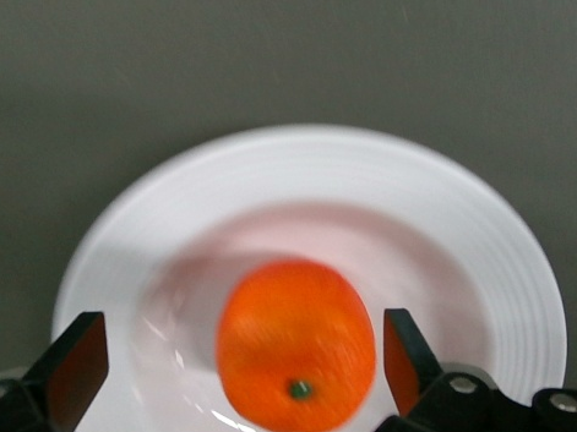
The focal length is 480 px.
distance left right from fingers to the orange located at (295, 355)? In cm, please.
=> 1.7 right
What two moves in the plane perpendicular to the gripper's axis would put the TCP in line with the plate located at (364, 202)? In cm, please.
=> 4.6 right and 4.3 up
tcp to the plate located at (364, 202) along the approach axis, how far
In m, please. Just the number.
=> 0.032
